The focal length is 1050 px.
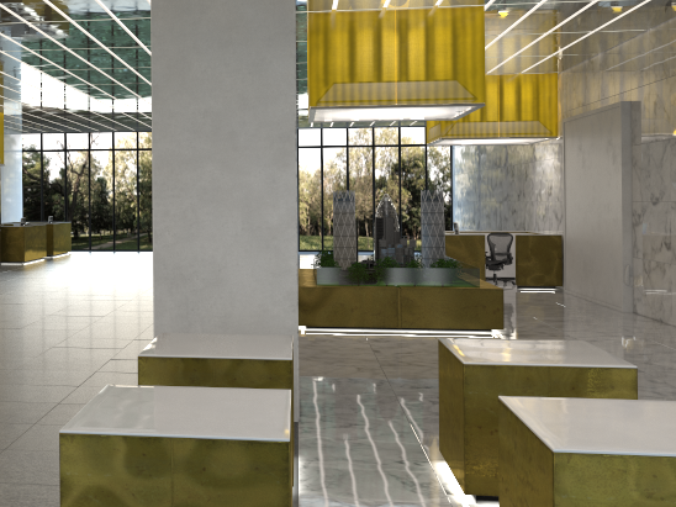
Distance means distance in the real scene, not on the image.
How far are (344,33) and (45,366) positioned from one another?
8476mm

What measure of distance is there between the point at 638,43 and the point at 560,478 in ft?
64.4

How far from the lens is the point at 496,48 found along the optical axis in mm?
25314

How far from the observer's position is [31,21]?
19.1 metres

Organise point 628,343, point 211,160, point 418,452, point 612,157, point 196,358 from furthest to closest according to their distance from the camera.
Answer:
1. point 612,157
2. point 628,343
3. point 211,160
4. point 418,452
5. point 196,358

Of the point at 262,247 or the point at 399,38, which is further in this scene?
the point at 399,38

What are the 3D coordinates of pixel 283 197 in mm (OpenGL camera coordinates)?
(-616, 614, -11835)

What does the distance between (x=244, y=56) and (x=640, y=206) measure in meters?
14.4

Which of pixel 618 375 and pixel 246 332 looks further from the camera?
pixel 246 332

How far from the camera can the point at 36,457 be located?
32.2 ft

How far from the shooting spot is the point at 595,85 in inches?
1076

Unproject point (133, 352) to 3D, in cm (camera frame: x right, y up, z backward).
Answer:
(-328, -161, -1687)

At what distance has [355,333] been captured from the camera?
20.0 meters

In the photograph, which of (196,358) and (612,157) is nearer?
(196,358)

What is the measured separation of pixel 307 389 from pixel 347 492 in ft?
16.1

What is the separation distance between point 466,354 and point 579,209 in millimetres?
19683

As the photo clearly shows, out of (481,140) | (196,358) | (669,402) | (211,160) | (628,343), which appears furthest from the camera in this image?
(481,140)

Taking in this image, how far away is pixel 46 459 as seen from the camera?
9.74 m

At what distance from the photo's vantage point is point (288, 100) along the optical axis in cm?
1179

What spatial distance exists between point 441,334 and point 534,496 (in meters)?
13.8

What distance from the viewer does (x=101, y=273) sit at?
115 feet

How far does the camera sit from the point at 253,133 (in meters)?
11.8

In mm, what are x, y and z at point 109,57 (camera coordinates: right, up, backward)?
(-5342, 4655, -24382)
